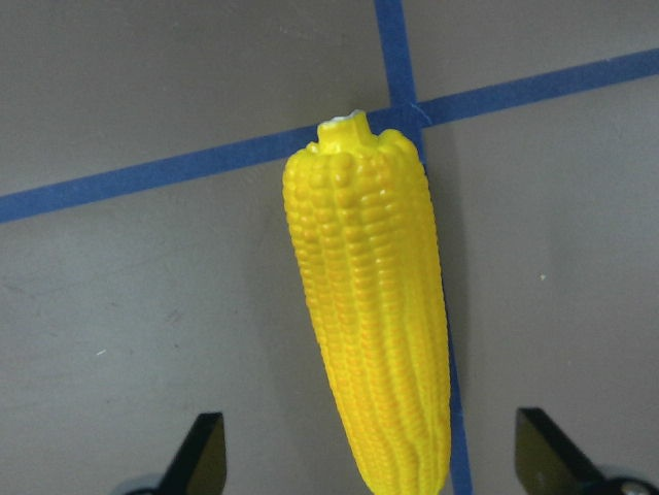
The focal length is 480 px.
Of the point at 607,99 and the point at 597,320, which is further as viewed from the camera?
the point at 597,320

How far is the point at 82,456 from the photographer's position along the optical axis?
0.22m

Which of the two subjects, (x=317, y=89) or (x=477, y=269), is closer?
(x=317, y=89)

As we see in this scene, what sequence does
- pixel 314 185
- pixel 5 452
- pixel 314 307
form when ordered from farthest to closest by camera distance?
pixel 5 452, pixel 314 307, pixel 314 185

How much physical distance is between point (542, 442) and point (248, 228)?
0.416 ft

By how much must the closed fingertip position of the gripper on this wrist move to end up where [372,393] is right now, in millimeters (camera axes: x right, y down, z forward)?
(3, -6, 11)

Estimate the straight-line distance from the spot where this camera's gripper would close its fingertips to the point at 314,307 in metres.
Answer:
0.04

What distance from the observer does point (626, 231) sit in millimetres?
207

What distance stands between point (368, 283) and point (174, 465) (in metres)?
0.08

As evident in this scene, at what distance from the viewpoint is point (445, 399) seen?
0.18 meters

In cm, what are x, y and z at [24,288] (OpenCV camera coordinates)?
(-12.5, 1.6, 19.4)

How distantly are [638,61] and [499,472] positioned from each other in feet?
0.66

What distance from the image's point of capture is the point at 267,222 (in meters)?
0.19

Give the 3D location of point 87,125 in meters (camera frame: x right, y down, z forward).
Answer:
(-0.090, -0.046, 0.177)

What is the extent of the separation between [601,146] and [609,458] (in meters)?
0.16

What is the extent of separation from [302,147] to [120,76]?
7.0cm

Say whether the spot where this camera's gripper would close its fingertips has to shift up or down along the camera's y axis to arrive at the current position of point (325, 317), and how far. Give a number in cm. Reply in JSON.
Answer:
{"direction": "up", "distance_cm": 3.4}

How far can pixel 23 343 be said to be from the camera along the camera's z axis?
0.20m

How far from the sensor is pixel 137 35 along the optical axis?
16.9 centimetres

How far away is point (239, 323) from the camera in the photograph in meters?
0.21

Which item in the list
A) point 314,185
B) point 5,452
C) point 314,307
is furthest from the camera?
point 5,452

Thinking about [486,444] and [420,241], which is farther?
[486,444]

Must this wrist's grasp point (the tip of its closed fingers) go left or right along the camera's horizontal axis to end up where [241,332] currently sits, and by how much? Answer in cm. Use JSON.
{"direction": "left", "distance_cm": 5.1}

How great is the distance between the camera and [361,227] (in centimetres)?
14.9

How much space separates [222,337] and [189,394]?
1.29 inches

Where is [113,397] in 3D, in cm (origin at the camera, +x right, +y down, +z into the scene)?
(-9.7, 6.6, 21.3)

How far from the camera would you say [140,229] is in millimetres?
190
